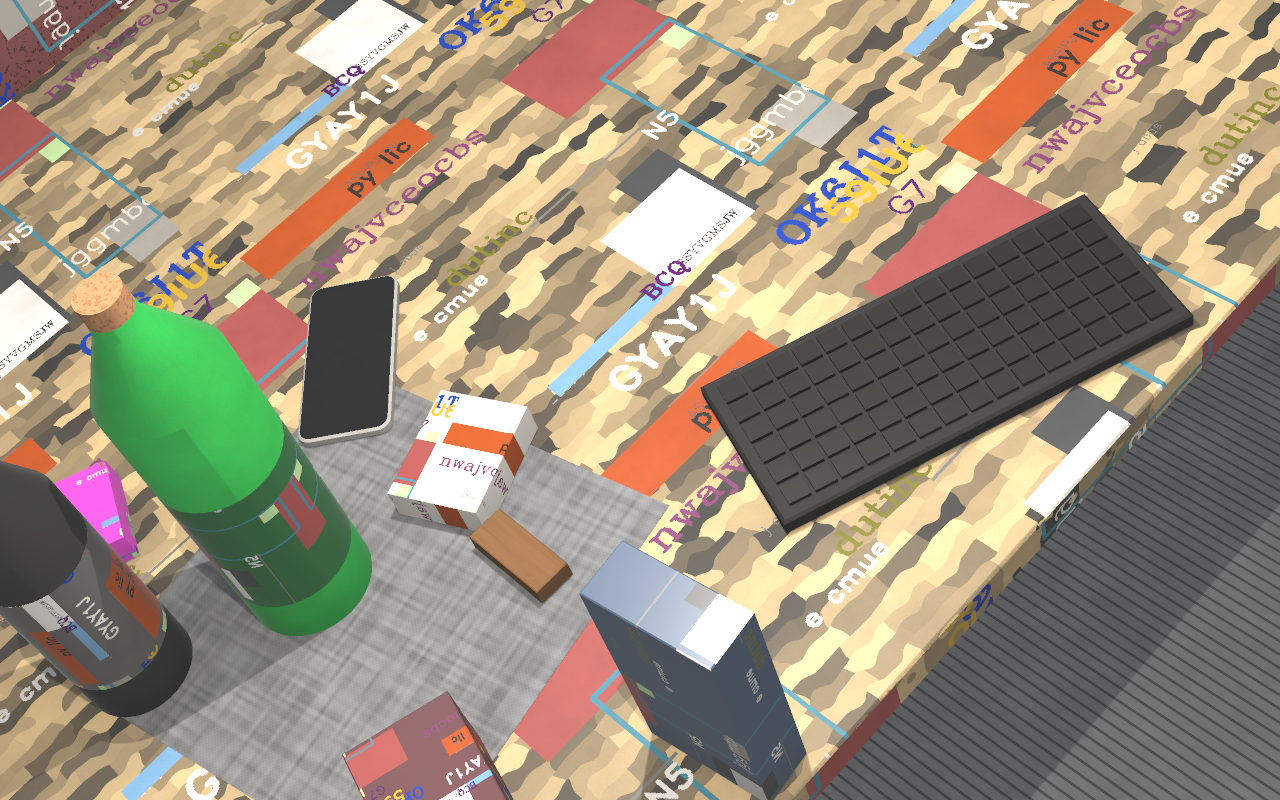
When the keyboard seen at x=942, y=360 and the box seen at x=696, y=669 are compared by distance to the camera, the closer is the box.
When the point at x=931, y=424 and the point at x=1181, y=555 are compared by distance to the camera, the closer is the point at x=931, y=424.
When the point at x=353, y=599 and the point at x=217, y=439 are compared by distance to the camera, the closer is the point at x=217, y=439.
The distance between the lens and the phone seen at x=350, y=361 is 1.310 m.
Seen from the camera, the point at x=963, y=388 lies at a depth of 1.160 m.
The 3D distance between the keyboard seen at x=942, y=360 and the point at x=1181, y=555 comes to 0.790 m.
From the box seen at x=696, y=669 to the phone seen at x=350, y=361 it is 0.490 m.
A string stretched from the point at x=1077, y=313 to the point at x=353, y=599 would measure 0.516 m.
